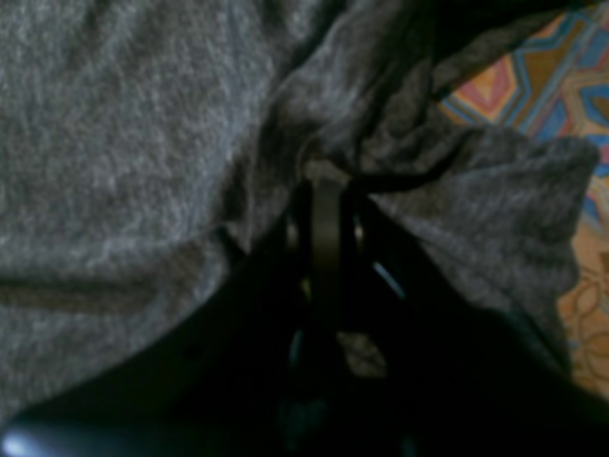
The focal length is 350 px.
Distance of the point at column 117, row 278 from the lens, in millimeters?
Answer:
About 134 mm.
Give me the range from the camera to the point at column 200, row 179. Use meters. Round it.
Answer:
About 0.14 m.
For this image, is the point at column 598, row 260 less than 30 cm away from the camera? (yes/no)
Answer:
Yes.
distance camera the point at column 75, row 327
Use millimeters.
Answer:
About 135 mm.
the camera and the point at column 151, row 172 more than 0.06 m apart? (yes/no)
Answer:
Yes.
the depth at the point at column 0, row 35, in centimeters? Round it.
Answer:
About 16 cm.
